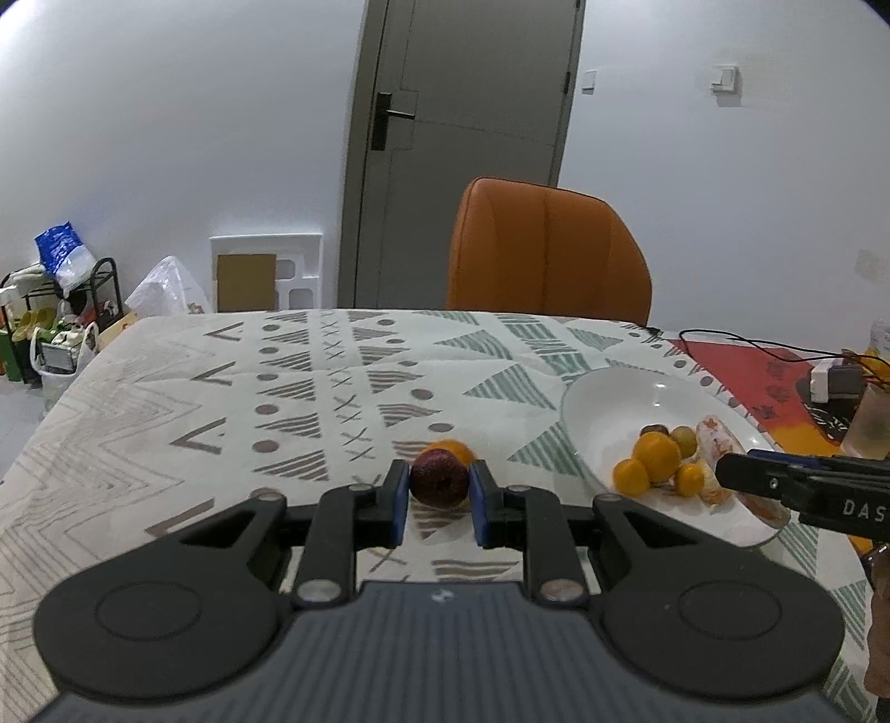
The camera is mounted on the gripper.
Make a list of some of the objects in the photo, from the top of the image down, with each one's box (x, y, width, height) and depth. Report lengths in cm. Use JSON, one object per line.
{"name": "gray door", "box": [355, 0, 226, 308], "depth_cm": 132.9}
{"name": "white light switch", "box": [711, 65, 28, 28], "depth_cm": 68.6}
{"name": "white light switch", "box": [581, 70, 16, 25], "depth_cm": 128.2}
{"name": "brown leather chair", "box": [446, 178, 205, 147], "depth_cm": 72.6}
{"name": "brown cardboard piece", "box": [216, 254, 60, 58], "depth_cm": 145.1}
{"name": "white plastic bag", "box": [126, 256, 84, 62], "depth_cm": 122.8}
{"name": "black metal rack", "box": [0, 257, 123, 125], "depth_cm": 123.9}
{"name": "brown cardboard piece", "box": [98, 311, 40, 40], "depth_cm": 123.2}
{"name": "white plate", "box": [561, 367, 217, 180], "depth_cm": 31.8}
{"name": "orange fruit", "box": [632, 432, 49, 52], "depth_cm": 25.7}
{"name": "orange fruit", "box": [418, 439, 58, 28], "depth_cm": 23.6}
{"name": "orange fruit", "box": [612, 458, 38, 38], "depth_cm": 25.1}
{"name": "orange fruit", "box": [674, 463, 31, 34], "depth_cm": 25.2}

